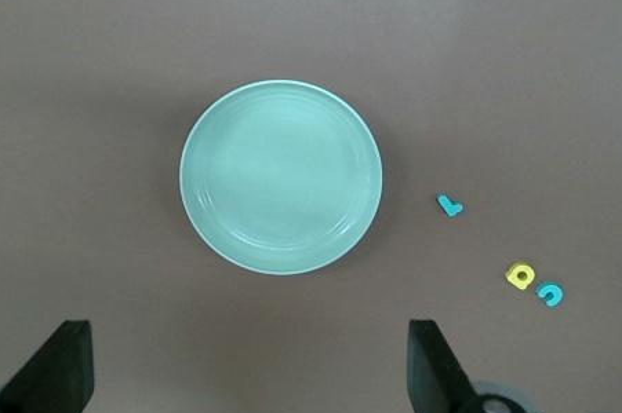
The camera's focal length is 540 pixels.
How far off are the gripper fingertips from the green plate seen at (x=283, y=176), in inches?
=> 15.0 inches
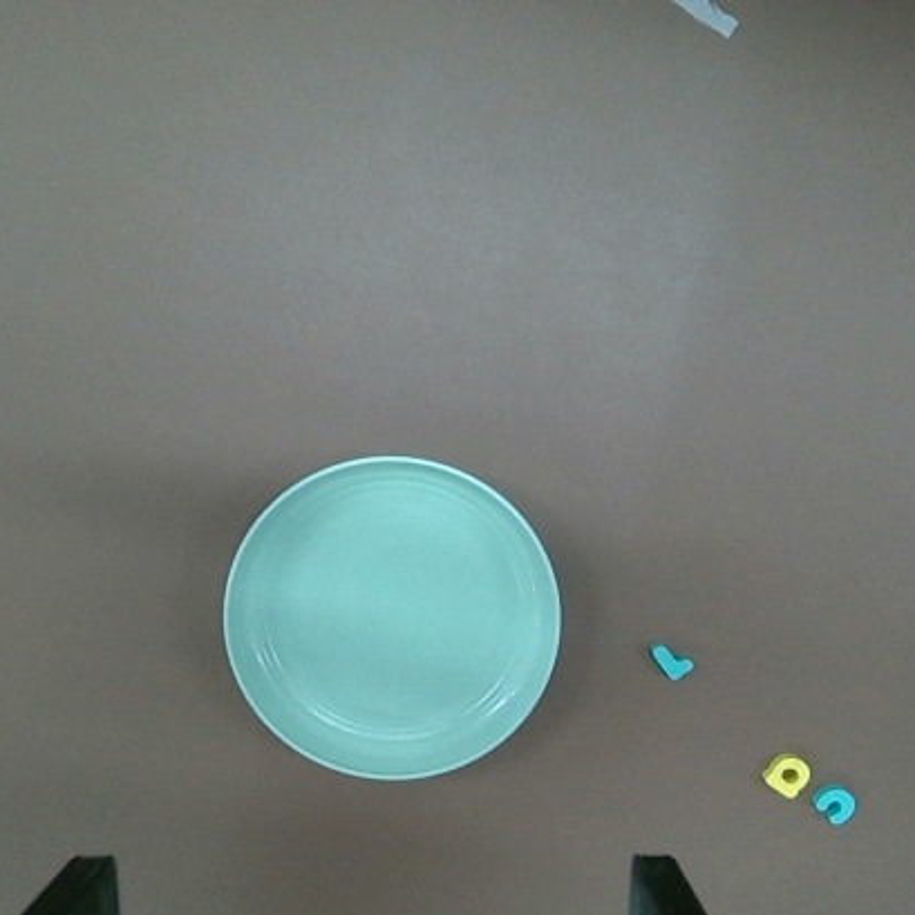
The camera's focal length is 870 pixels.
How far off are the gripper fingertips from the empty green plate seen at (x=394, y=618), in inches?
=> 14.5 inches
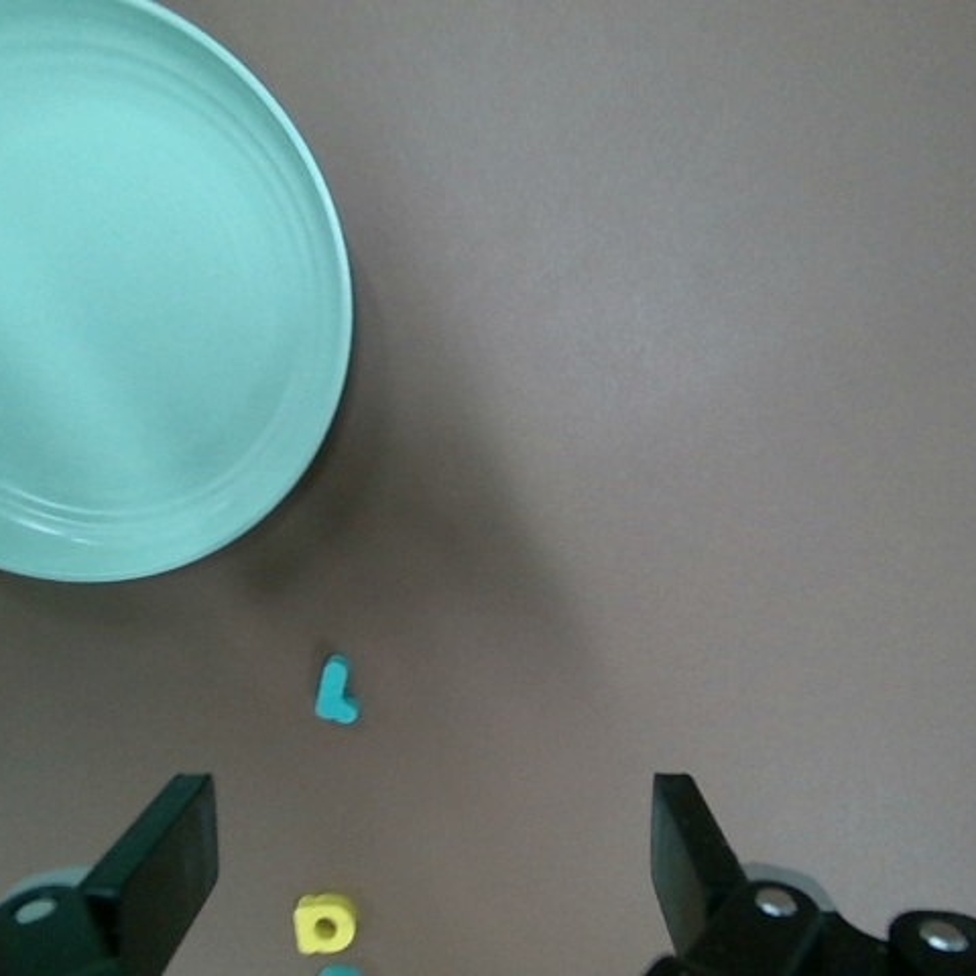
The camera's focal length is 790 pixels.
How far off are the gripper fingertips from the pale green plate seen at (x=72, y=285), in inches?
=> 9.1 inches
